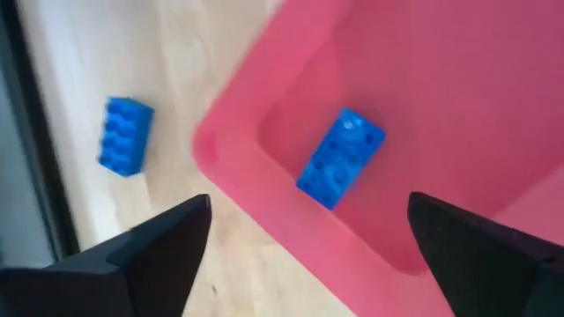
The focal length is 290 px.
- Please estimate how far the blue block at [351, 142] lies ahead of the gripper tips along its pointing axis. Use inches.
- Ignoring sideways offset, the blue block at [351, 142] is ahead of the fingertips along the gripper's pointing direction by 3.2 inches.
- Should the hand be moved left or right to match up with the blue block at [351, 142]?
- Relative to the gripper, the blue block at [351, 142] is on the right.
